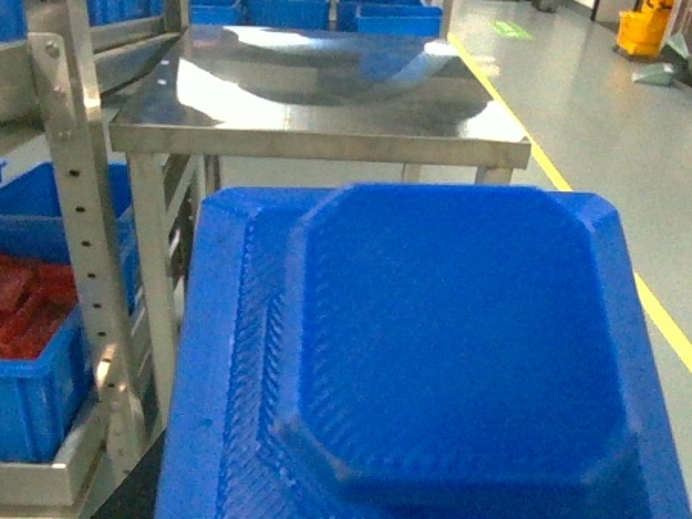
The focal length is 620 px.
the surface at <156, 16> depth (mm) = 1254
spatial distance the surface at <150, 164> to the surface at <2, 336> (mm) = 415
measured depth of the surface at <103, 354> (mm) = 879
